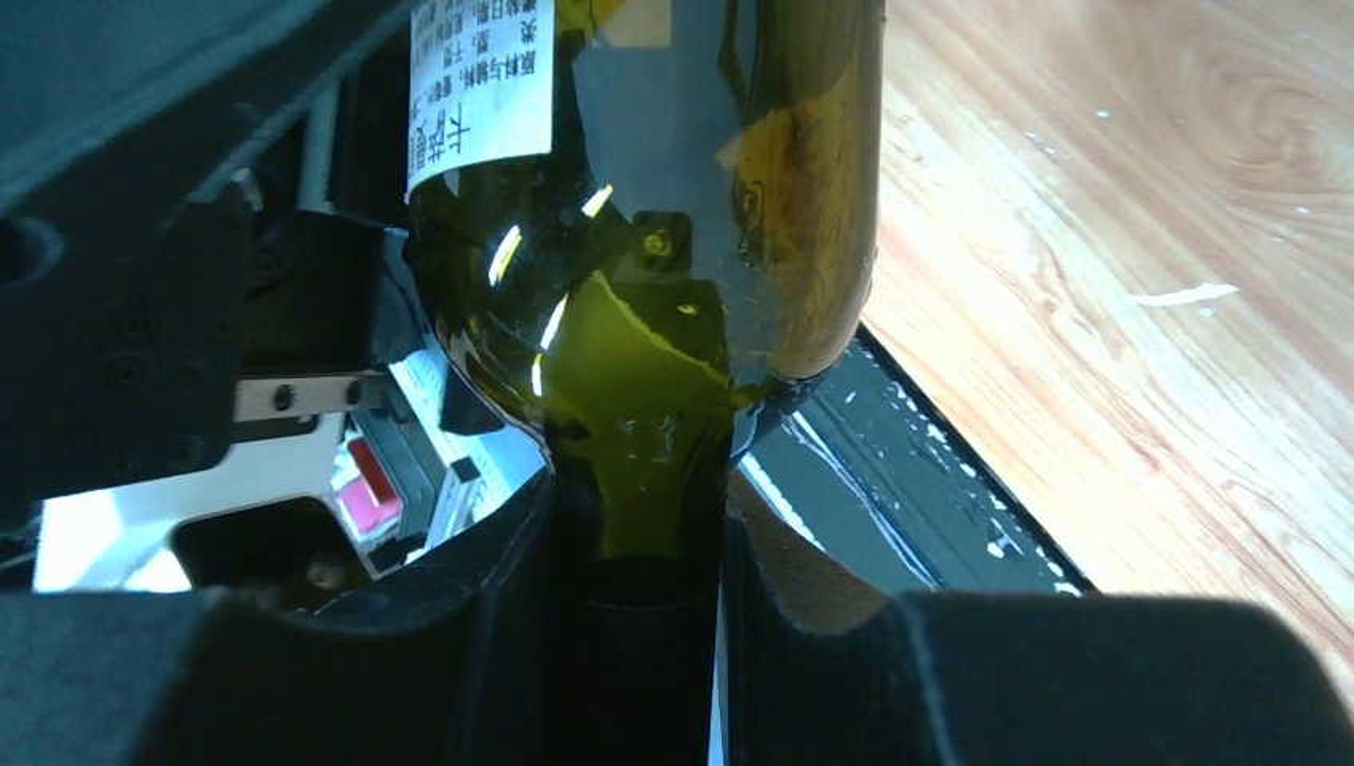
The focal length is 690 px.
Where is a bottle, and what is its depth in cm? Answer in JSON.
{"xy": [641, 262], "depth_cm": 8.3}
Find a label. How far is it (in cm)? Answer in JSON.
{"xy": [481, 40], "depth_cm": 8.5}
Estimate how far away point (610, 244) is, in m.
0.083
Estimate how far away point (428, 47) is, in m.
0.093
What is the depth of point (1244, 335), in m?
0.242
